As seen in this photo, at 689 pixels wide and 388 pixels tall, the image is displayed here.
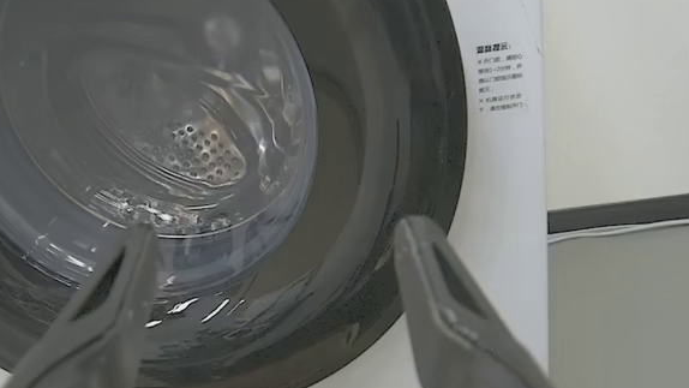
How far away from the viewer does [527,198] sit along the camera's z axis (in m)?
0.400

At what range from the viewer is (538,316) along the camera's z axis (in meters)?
0.448

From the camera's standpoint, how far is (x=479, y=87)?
0.361m

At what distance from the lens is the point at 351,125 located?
34.7cm

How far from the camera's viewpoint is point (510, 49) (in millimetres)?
350

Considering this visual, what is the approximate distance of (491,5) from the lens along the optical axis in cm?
33.8

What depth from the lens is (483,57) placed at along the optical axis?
0.352m

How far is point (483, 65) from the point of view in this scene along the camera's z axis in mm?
355

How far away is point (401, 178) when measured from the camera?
0.356 metres
